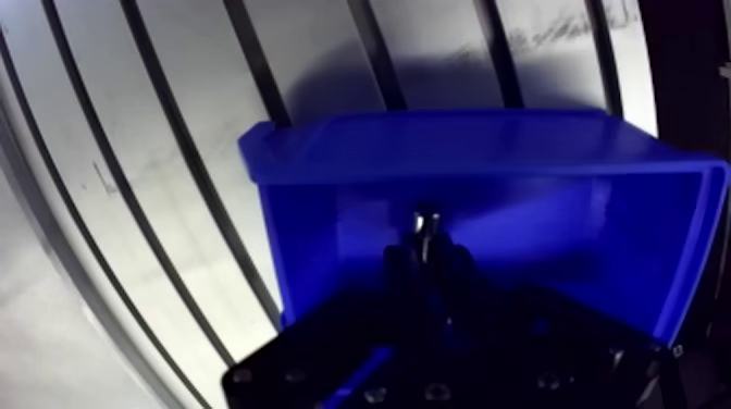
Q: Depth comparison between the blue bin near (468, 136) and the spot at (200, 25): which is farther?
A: The spot at (200, 25), I'd say.
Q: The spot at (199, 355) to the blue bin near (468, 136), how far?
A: roughly 22.3 cm
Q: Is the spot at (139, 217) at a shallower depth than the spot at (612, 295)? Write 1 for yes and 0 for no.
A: 0
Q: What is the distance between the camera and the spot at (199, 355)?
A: I'd estimate 25.6 cm.
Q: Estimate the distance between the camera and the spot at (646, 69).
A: Roughly 15.1 cm from the viewpoint.
